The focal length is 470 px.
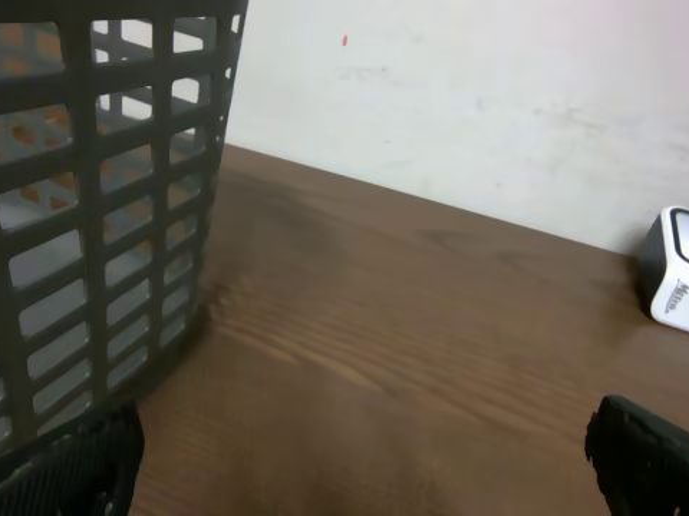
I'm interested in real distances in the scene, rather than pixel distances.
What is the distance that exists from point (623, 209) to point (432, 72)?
0.283 metres

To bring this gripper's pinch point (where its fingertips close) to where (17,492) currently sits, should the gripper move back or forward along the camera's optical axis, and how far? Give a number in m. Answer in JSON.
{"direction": "back", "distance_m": 0.028}

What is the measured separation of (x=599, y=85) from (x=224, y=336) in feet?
1.522

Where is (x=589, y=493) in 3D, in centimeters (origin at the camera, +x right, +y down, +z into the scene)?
(14.8, 14.3, 27.4)

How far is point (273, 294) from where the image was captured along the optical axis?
1.249ft

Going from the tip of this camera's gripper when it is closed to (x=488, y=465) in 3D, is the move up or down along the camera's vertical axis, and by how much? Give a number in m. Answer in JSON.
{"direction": "down", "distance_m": 0.093}

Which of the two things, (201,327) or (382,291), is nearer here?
(201,327)

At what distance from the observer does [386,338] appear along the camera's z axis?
359 millimetres

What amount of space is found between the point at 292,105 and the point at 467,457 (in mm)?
471

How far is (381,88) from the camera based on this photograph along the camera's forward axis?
1.831ft

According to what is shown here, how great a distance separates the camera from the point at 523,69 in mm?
505

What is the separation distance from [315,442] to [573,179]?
449 mm

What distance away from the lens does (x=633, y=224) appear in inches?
21.76

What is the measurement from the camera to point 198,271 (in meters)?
0.265

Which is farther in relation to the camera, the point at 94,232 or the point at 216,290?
the point at 216,290

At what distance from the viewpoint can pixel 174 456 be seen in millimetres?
252

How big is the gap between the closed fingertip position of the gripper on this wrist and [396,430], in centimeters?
21.1

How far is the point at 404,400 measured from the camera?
1.021ft

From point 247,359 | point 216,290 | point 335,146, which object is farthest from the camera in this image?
point 335,146

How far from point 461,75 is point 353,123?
0.467 feet

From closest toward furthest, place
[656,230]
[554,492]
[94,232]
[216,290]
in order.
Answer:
[94,232] < [554,492] < [216,290] < [656,230]

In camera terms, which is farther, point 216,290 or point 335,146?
point 335,146

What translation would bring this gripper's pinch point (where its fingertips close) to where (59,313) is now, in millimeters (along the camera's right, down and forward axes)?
(-109, -13, 81)

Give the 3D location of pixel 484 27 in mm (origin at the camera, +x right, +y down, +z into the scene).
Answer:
(152, -250, 498)

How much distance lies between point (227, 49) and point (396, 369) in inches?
9.17

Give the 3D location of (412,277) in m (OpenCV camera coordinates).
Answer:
(0.064, 0.018, 0.436)

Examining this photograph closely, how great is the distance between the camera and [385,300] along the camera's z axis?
15.71 inches
